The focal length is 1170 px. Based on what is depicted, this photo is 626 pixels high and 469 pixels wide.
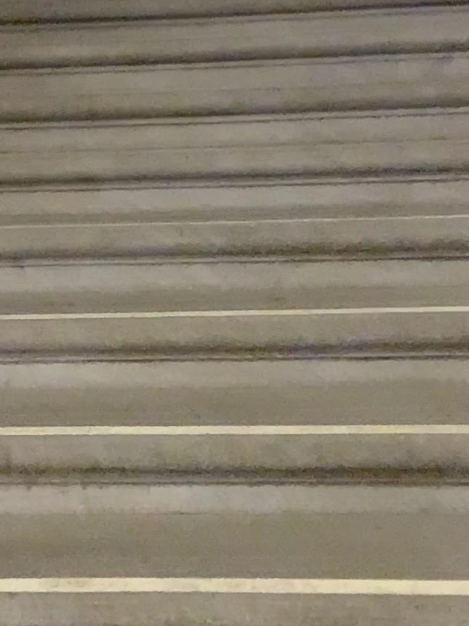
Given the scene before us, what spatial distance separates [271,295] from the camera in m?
2.44

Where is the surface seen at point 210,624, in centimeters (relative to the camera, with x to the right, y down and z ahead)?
(-4, 47, 175)

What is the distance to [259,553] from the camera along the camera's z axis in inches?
74.5

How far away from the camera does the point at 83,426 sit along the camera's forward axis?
2.18 metres

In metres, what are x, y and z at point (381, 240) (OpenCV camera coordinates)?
(0.33, -0.16, 2.61)

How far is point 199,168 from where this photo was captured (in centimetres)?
296

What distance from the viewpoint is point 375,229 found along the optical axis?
2.65 meters

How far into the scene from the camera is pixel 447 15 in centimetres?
369

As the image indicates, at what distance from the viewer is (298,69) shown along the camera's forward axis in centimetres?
346

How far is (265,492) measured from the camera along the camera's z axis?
2018 millimetres

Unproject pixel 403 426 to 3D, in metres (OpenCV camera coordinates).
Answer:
(0.30, 0.20, 2.09)

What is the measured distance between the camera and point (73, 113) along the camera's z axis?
128 inches
